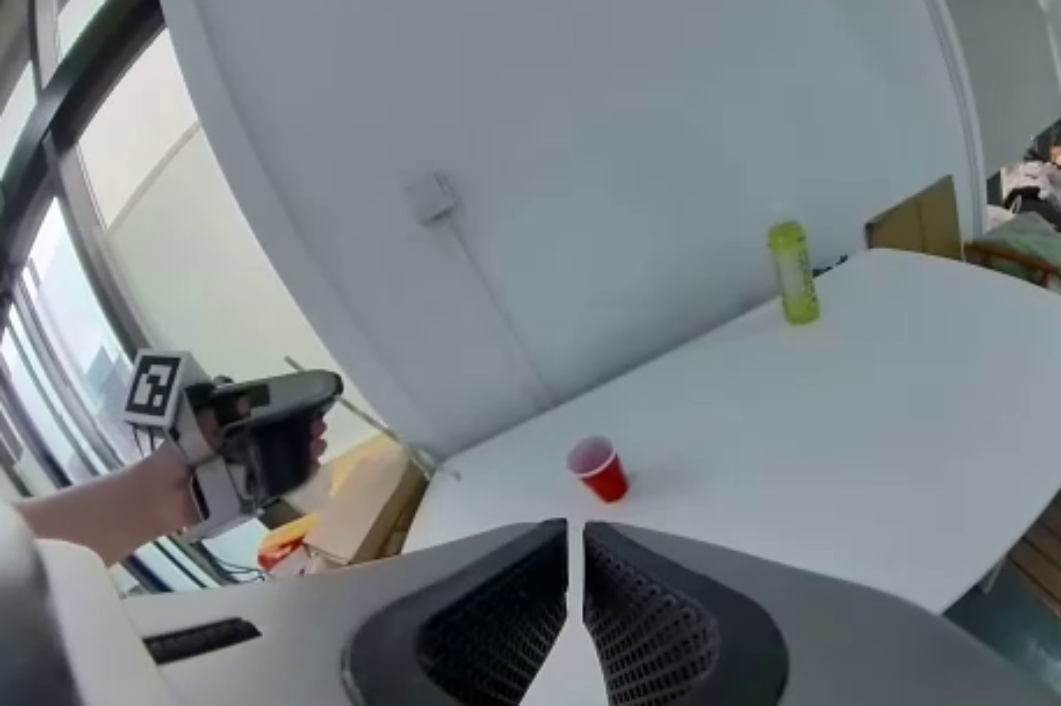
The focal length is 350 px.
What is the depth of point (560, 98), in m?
0.618
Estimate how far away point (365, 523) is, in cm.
58.1
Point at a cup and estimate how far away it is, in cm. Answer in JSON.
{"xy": [597, 472], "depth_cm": 41.5}
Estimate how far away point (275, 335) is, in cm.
90.9
